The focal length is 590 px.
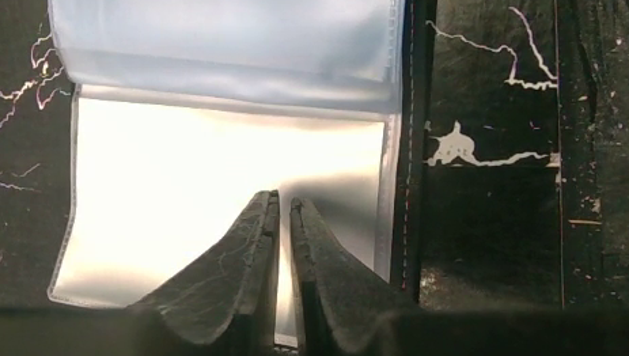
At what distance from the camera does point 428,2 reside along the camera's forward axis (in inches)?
5.24

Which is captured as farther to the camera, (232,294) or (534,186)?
(534,186)

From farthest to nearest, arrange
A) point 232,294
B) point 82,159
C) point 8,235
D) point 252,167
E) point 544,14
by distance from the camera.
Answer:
1. point 8,235
2. point 82,159
3. point 252,167
4. point 544,14
5. point 232,294

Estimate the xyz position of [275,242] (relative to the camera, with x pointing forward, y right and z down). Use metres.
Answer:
(0.130, -0.009, 0.014)

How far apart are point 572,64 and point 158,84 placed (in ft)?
0.340

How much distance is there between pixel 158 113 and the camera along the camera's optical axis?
0.529 feet

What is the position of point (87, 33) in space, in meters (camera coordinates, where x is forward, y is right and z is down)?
(0.155, -0.062, -0.039)

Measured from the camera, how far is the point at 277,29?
135mm

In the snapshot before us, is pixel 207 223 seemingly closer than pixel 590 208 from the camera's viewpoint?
No

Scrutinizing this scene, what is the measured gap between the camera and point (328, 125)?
0.144 m

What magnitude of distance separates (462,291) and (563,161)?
41 millimetres

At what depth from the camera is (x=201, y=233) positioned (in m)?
0.167

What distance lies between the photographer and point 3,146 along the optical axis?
0.631ft

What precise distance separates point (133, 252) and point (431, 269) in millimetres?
89

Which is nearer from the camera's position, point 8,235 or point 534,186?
point 534,186

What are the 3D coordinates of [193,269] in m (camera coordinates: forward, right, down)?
(0.094, -0.019, 0.014)

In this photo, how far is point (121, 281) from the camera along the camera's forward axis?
18.6cm

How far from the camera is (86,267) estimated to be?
190mm

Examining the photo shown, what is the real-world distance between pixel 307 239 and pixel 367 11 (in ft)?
0.173

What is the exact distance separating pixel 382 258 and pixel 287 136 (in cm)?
4.0

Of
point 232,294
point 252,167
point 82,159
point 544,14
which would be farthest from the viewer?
point 82,159

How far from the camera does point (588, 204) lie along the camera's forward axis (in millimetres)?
143

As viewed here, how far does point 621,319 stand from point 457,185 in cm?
11.1
